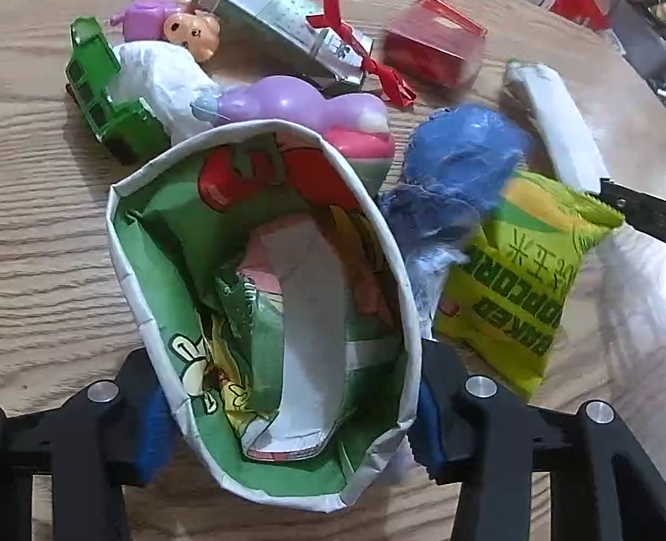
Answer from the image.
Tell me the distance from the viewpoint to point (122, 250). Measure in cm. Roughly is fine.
about 8 centimeters
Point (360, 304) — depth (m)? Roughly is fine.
about 0.10 meters
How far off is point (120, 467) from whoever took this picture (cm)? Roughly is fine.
about 6 centimeters
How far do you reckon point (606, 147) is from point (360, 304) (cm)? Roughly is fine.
about 33 centimeters
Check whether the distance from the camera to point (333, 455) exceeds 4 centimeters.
yes
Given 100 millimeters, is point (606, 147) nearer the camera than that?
no
